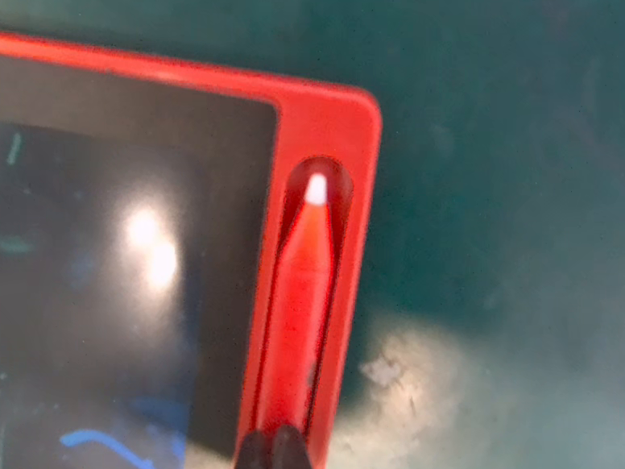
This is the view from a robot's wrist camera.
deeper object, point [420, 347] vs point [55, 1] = point [420, 347]
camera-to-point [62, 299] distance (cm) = 8.9
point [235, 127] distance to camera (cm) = 7.8
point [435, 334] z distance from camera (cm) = 9.6
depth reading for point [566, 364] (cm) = 9.8
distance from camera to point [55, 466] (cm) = 10.2
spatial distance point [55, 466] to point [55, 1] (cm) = 7.8
